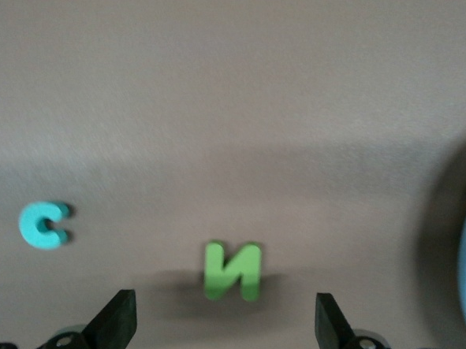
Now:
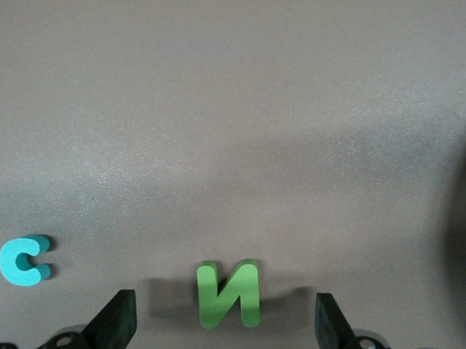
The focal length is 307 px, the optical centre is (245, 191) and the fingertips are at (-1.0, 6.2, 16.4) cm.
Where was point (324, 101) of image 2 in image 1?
[332, 109]
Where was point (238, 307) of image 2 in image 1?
[239, 283]
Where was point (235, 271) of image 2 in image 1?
[239, 250]
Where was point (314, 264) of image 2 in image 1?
[308, 251]
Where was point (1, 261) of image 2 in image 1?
[21, 222]
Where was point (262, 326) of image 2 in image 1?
[259, 301]
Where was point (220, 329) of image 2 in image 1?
[221, 302]
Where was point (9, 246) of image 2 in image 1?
[31, 208]
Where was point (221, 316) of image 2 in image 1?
[223, 290]
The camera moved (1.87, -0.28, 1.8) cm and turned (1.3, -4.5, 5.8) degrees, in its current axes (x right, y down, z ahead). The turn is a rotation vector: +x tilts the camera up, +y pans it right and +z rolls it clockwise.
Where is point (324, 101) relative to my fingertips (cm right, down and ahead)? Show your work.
In image 1: (332, 109)
Lens distortion: small
With the camera's turn undone = (332, 109) rotated by (-1.3, 4.5, -5.8) degrees = (349, 105)
Disparity in x = 349 − 324 = 25 px
Pixels from centre = 349 − 245 = 104 px
Depth = (focal length × move right − pixels from centre × move ahead) ÷ disparity = (307 × 1.87 − 104 × 1.8) ÷ 25 = (574.09 − 187.2) ÷ 25 = 386.89 ÷ 25 = 15.5 cm
Right of the camera = (x − centre x) × depth ÷ focal length = (324 − 245) × 15.5 ÷ 307 = 4.0 cm
Down from the camera = (y − centre y) × depth ÷ focal length = (101 − 191) × 15.5 ÷ 307 = -4.5 cm
Offset = (right, down, depth) − fingertips = (4.0, -4.5, 15.5) − (-1.0, 6.2, 16.4) = (5.0, -10.7, -0.9) cm
Between the fingers? no
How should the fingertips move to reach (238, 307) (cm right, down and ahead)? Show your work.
In image 1: (239, 283)
Lens distortion: small
With the camera's turn undone = (239, 283) rotated by (-1.3, 4.5, -5.8) degrees = (273, 290)
Disparity in x = 273 − 238 = 35 px
Pixels from centre = 273 − 245 = 28 px
Depth = (focal length × move right − pixels from centre × move ahead) ÷ disparity = (307 × 1.87 − 28 × 1.8) ÷ 35 = (574.09 − 50.4) ÷ 35 = 523.69 ÷ 35 = 15.0 cm
Right of the camera = (x − centre x) × depth ÷ focal length = (238 − 245) × 15.0 ÷ 307 = -0.3 cm
Down from the camera = (y − centre y) × depth ÷ focal length = (307 − 191) × 15.0 ÷ 307 = 5.7 cm
Offset = (right, down, depth) − fingertips = (-0.3, 5.7, 15.0) − (-1.0, 6.2, 16.4) = (0.7, -0.5, -1.4) cm
Between the fingers? yes
